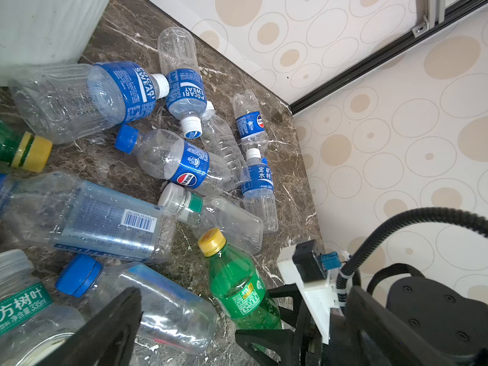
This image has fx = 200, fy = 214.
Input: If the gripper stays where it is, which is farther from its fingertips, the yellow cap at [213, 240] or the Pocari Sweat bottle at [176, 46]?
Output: The Pocari Sweat bottle
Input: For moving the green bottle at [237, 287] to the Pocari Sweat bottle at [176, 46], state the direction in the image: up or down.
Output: Up
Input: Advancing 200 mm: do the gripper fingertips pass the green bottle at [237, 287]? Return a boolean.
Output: True
